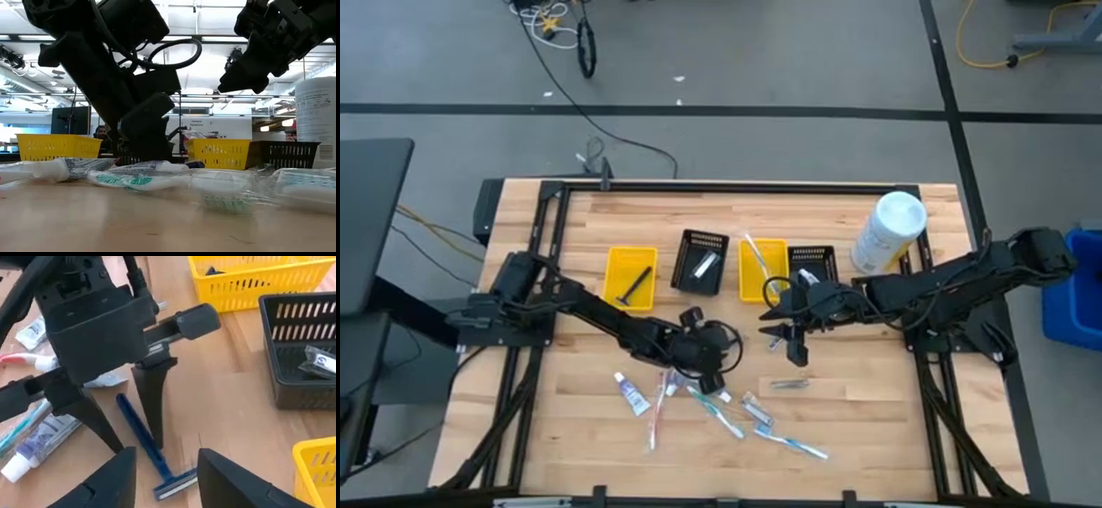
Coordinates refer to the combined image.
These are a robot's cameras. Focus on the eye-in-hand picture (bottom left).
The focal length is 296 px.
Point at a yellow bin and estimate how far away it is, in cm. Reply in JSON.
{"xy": [259, 271], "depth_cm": 31.1}
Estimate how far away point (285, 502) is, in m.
0.065
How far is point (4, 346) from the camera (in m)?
0.371
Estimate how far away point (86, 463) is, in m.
0.262
